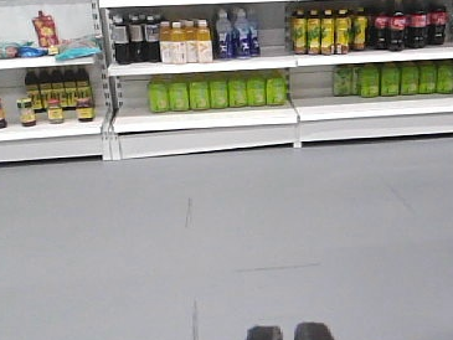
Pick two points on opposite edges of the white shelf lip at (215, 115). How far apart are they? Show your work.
Actual size: about 90.2 cm
Edge pixels: (113, 121), (294, 112)
Size in the image = sqrt((294 - 113)^2 + (121 - 112)^2) = 181 px
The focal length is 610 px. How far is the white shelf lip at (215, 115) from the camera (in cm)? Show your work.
Distance from the camera = focal length * actual size / size in the image = 610 * 90.2 / 181 = 304.0 cm
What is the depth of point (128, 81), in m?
3.195
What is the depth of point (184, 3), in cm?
284.5
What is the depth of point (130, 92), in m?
3.224
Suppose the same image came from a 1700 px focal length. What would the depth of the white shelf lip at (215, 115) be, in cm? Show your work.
Distance from the camera = focal length * actual size / size in the image = 1700 * 90.2 / 181 = 847.2 cm
